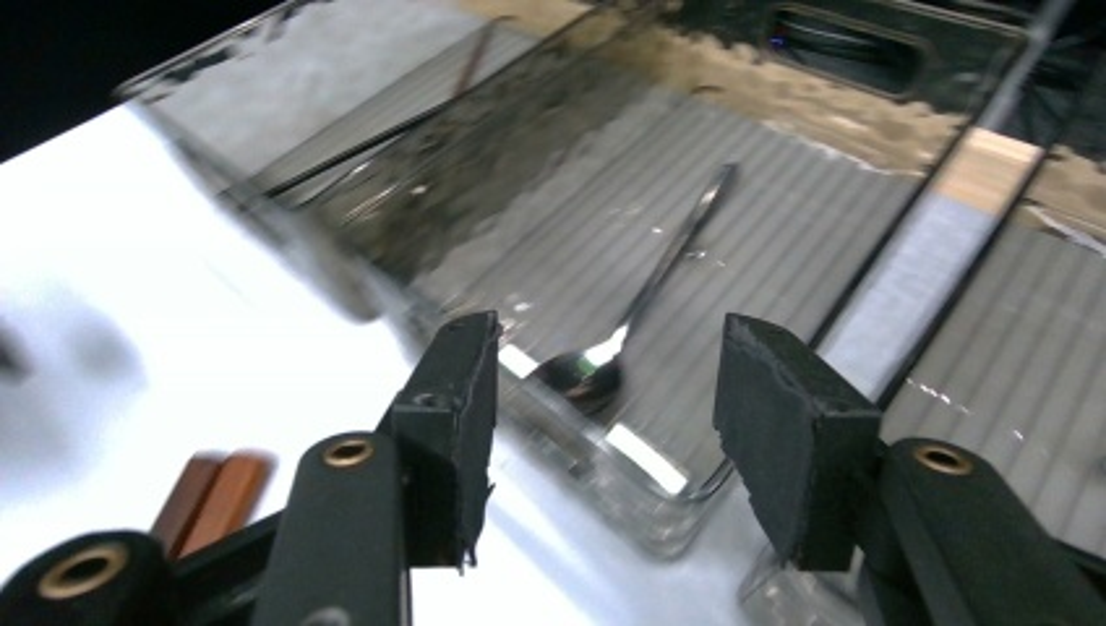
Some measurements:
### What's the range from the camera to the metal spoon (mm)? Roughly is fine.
231 mm.

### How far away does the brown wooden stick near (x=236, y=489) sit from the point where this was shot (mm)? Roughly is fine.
218 mm.

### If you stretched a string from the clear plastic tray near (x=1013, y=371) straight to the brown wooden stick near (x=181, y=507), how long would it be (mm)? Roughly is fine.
333 mm.

